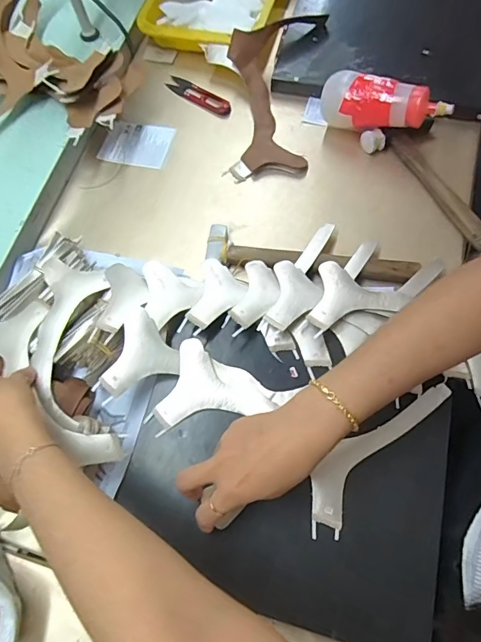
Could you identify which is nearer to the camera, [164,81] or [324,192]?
[324,192]

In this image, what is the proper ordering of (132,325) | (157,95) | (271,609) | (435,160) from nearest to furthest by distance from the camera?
(271,609) < (132,325) < (435,160) < (157,95)

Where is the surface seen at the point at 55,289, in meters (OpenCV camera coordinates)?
(-0.215, -0.036, 0.510)

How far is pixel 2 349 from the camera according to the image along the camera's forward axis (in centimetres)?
48.1

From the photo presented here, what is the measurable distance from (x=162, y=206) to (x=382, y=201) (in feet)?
0.959

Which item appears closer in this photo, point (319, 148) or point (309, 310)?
point (309, 310)

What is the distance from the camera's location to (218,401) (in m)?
0.452

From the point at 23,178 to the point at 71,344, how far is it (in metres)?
0.258

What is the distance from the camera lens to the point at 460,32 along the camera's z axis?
0.691 meters

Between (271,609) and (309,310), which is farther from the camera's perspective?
(309,310)

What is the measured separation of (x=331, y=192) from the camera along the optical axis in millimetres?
571

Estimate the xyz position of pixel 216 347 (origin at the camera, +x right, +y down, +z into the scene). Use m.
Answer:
(-0.026, 0.030, 0.475)

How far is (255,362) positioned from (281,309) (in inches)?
2.52

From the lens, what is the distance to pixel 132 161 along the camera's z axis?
2.021 ft

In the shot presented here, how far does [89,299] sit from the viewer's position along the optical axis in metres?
0.503

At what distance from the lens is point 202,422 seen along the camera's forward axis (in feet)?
1.466

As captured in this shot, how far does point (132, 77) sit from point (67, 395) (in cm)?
42.5

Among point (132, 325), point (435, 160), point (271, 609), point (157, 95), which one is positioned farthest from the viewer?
point (157, 95)

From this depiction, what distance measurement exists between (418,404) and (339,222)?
24.9cm

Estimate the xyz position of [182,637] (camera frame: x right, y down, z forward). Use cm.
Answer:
(-3.2, 17.4, 23.5)

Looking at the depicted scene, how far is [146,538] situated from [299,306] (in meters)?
0.275

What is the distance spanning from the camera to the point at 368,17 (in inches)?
27.05

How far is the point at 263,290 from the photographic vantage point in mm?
490
